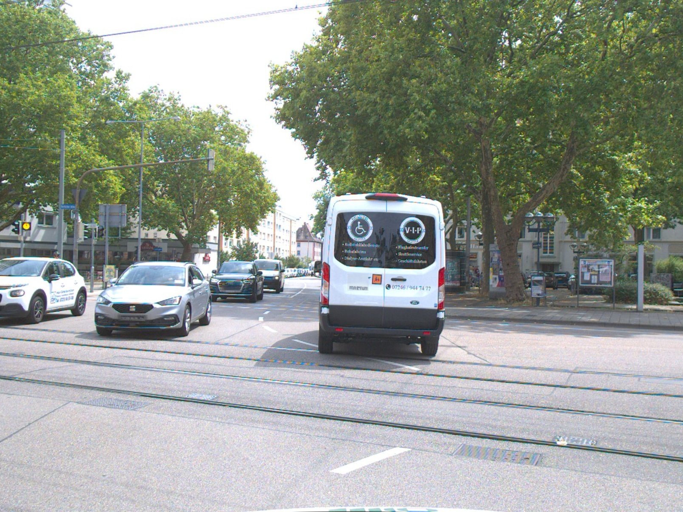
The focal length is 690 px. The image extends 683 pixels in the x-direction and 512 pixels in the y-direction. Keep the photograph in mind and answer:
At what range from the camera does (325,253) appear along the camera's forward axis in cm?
1030

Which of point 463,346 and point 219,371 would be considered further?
point 463,346

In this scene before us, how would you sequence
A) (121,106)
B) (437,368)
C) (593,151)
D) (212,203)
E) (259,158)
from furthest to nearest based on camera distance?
1. (212,203)
2. (259,158)
3. (121,106)
4. (593,151)
5. (437,368)

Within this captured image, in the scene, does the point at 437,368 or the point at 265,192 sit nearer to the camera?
the point at 437,368

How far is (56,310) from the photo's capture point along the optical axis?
1694cm

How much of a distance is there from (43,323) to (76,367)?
7272mm

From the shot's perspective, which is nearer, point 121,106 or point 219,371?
point 219,371

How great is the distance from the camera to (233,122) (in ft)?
246

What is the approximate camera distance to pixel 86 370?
9.47 meters

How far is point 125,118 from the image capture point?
49.3 metres

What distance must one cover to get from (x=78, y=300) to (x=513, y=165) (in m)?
26.7

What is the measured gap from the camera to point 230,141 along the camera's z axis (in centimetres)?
7778

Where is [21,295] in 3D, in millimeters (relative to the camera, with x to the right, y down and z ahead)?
(-7303, 851, 15804)

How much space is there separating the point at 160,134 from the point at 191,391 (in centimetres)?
6432

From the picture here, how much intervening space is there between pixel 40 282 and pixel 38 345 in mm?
4611

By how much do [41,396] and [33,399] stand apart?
9.5 inches

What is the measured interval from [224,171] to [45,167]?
23565 mm

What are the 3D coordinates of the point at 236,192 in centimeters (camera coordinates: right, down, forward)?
(-1097, -633, 7214)

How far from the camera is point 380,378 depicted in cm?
896

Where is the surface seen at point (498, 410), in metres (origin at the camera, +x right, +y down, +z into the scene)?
(1.62, 1.52, 7.09)

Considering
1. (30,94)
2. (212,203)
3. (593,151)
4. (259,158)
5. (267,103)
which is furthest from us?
(212,203)

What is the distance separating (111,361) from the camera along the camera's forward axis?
33.6ft

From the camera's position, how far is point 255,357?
1097cm
